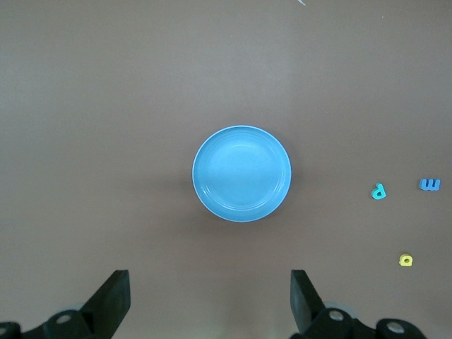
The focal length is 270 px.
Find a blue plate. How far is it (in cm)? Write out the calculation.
Position in the image: (242, 172)
Edge pixels: (192, 173), (290, 173)
Apparent span = 290 - 192 = 98 px
Physical span ≈ 19.5 cm
Distance from the camera = focal length × physical span / apparent span = 270 × 19.5 / 98 = 53.7 cm
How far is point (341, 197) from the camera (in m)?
0.575
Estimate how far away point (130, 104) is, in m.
0.545
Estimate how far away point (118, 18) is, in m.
0.515
